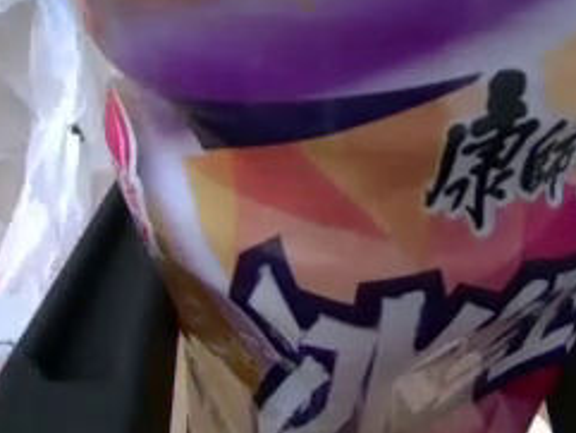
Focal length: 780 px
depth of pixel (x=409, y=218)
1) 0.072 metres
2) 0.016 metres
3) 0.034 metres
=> 1
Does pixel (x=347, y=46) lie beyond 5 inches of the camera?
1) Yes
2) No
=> 2
